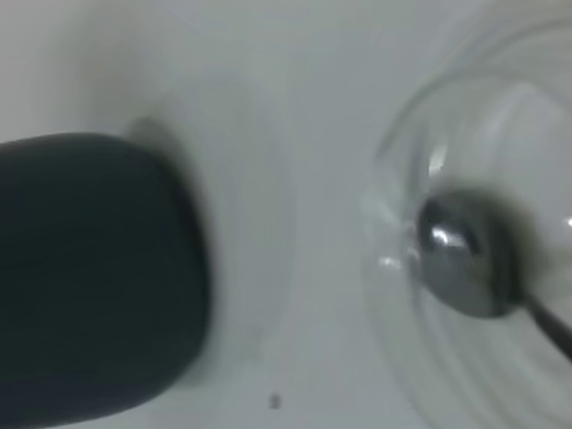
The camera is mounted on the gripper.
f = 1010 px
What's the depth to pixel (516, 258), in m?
About 0.204 meters from the camera.

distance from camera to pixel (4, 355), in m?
Roughly 0.281 meters from the viewpoint.

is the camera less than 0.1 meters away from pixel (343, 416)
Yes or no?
no

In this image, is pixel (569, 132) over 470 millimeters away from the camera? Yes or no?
no

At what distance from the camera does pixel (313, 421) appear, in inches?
Pixel (313, 421) sits about 11.2 inches away.

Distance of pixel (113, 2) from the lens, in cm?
Depth: 35.5 centimeters.

